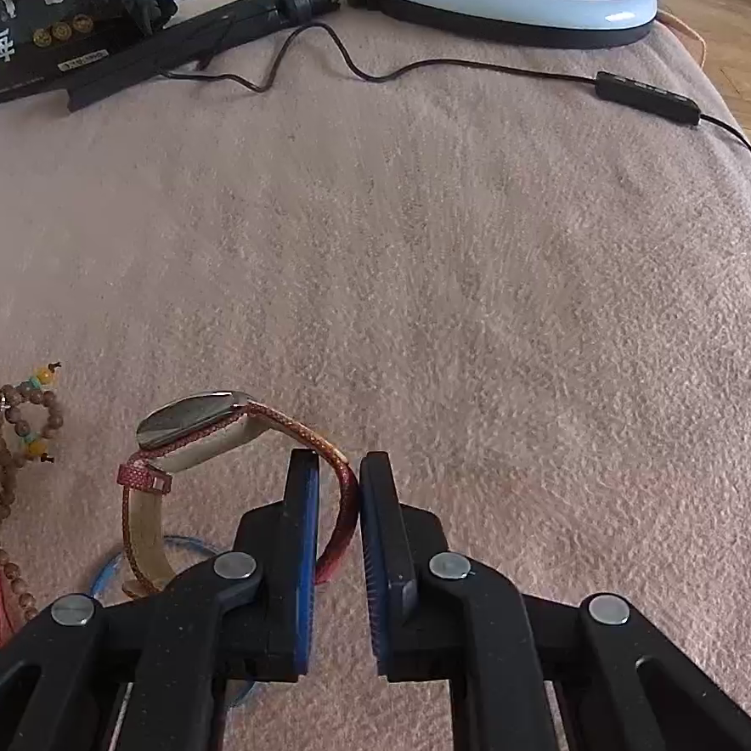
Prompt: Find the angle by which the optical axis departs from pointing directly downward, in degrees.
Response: 24

